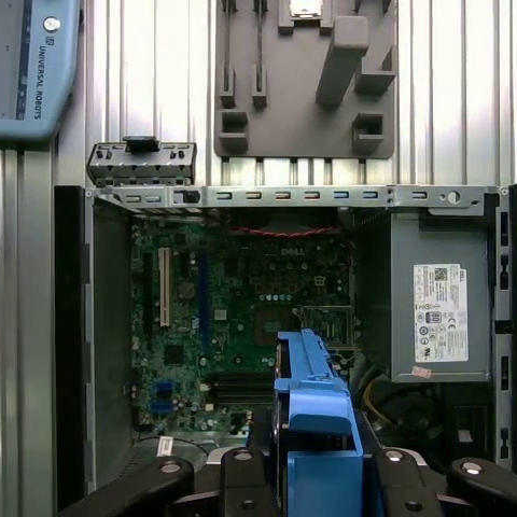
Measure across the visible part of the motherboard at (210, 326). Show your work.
Physical span ~ 24.2 cm
Endpoints: (133, 326), (353, 326)
Span in pixels = 353 - 133 = 220 px
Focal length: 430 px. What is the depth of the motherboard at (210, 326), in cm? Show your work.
Depth = focal length * physical span / span in pixels = 430 * 24.2 / 220 = 47.3 cm
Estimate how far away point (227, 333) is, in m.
0.472
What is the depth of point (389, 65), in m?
0.465
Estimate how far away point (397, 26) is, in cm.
49.8
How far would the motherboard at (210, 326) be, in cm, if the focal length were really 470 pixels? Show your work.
Depth = focal length * physical span / span in pixels = 470 * 24.2 / 220 = 51.7 cm
